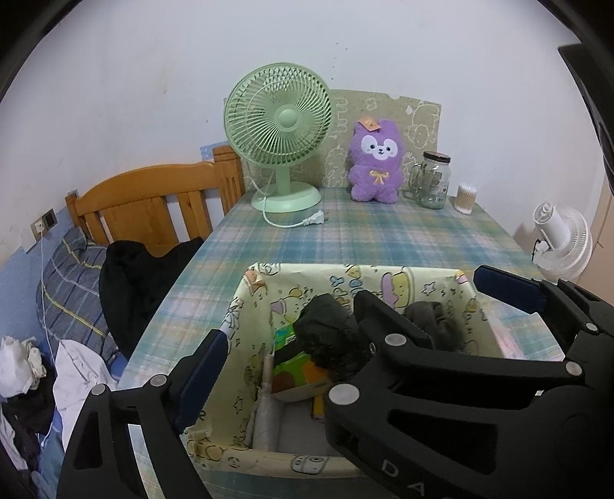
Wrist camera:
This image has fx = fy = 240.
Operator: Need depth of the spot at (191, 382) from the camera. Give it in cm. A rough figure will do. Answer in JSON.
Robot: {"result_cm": 7}
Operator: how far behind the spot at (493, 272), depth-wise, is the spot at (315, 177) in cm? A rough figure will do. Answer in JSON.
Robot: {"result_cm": 52}
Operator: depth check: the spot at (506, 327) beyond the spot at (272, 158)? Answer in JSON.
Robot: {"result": false}
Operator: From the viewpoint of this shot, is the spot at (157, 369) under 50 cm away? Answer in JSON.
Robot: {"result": true}
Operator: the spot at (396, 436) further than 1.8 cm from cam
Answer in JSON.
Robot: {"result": true}
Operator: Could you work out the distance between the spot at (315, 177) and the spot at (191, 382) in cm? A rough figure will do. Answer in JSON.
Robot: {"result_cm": 65}
